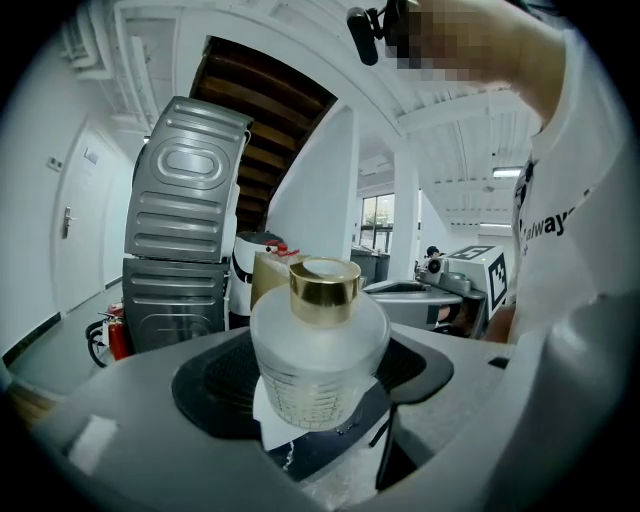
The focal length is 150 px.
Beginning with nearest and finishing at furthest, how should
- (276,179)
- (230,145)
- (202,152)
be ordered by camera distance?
(202,152) → (230,145) → (276,179)

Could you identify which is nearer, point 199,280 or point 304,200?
point 199,280

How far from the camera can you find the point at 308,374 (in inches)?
2.61

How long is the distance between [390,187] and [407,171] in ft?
13.86

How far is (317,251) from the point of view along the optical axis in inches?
52.94

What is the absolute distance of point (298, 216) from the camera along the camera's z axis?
1.63 metres

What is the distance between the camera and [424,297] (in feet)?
0.41

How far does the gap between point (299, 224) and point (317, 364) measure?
1.61 m

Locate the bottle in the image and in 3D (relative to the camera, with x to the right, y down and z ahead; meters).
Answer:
(318, 330), at (-0.001, 0.040, 0.075)

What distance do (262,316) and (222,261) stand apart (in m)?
0.76

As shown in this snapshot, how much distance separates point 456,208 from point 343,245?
4.17m

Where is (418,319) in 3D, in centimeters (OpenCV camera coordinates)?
(9.3, 6.1, 12.2)

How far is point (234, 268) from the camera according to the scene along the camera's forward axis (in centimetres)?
132.4

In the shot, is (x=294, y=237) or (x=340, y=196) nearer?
(x=340, y=196)

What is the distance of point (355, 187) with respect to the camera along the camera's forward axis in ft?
3.75

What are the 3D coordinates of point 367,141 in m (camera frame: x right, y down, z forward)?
(1.084, -2.621, 2.911)

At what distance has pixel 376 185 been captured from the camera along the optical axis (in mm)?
5325

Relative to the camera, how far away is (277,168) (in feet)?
5.31
